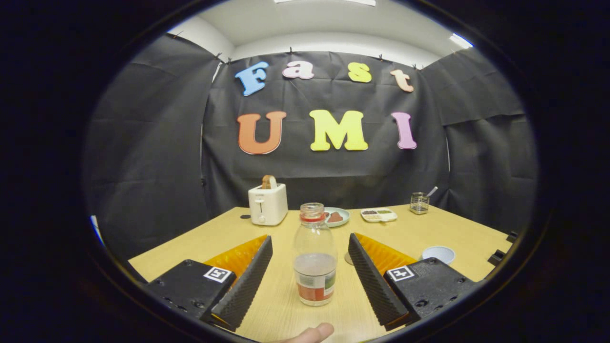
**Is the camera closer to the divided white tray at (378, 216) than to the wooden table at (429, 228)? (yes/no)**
no

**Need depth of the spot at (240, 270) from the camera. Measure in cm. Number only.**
8

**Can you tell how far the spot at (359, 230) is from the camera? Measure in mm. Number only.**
497

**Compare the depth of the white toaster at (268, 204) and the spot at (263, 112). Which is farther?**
spot at (263, 112)

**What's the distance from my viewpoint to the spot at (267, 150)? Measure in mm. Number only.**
868

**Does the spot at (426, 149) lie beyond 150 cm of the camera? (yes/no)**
no

